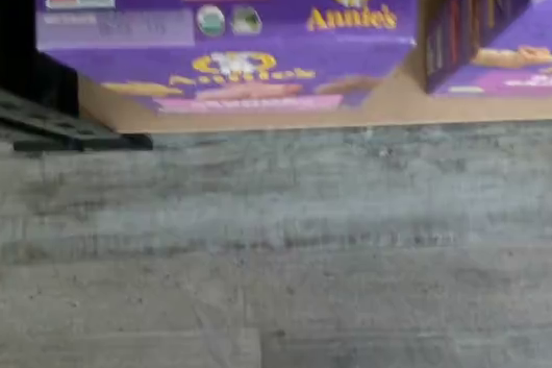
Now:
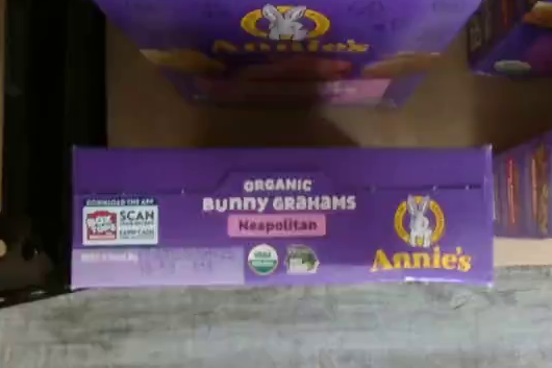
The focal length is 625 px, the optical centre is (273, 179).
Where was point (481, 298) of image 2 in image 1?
[434, 168]
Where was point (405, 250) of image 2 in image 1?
[338, 8]
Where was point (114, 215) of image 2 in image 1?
out of view
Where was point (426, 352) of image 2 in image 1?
[383, 218]
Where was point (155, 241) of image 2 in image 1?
[112, 3]
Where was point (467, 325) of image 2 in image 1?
[421, 192]
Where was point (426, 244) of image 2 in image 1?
[356, 2]
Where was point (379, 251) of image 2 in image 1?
[314, 9]
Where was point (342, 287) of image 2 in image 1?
[305, 160]
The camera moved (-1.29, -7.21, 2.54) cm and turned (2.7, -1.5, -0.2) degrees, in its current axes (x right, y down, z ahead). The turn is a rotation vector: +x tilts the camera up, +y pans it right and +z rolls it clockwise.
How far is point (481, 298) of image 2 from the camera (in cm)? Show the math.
Same point in image 1: (434, 168)
Lens distortion: small
With the camera's turn undone = (434, 168) rotated by (-2.7, 1.5, 0.2) degrees = (452, 198)
Parallax in y = 198 - 298 = -100 px
Pixels from centre = 198 - 179 = 19 px
Depth = (focal length * move down - pixels from centre * move ahead) / parallax = (625 * (-7.21) - 19 * 2.54) / (-100) = (-4506.25 - 48.26) / (-100) = -4554.51 / (-100) = 45.5 cm
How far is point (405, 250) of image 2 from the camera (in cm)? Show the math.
Same point in image 1: (338, 8)
Lens distortion: small
With the camera's turn undone = (338, 8) rotated by (-2.7, 1.5, 0.2) degrees = (354, 39)
Parallax in y = 39 - 250 = -211 px
Pixels from centre = 39 - 179 = -140 px
Depth = (focal length * move down - pixels from centre * move ahead) / parallax = (625 * (-7.21) - (-140) * 2.54) / (-211) = (-4506.25 - (-355.6)) / (-211) = -4150.65 / (-211) = 19.7 cm
